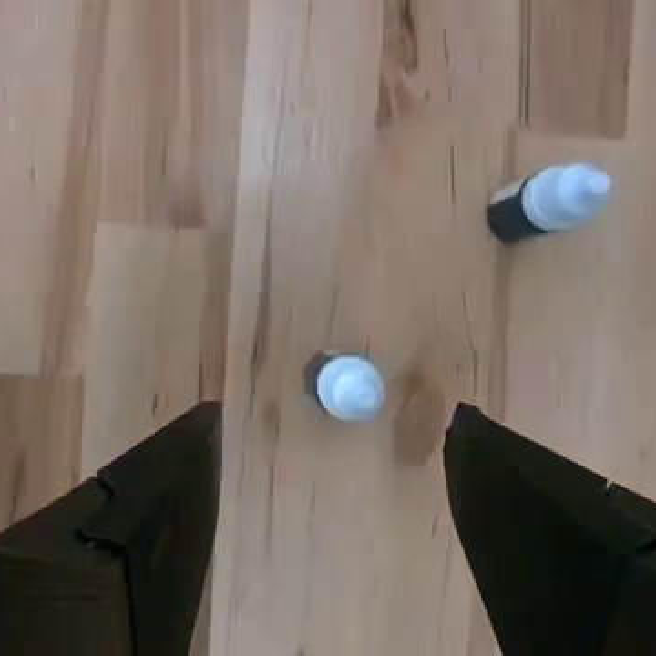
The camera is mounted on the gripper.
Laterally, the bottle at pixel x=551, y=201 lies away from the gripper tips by 6.3 centimetres right.
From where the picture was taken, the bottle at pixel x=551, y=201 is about 16.5 centimetres away.
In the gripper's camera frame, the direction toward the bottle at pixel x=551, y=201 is up.
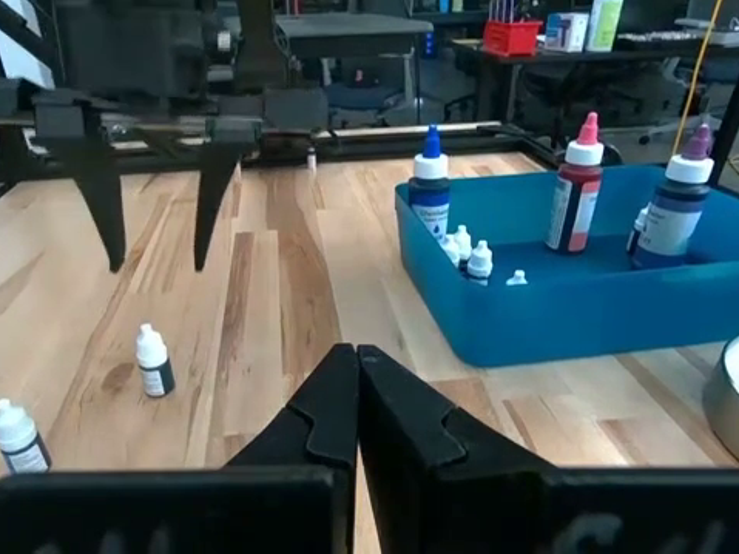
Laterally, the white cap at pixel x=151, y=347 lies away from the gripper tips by 10.7 centimetres left.
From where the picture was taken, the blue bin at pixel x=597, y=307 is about 30.4 centimetres away.
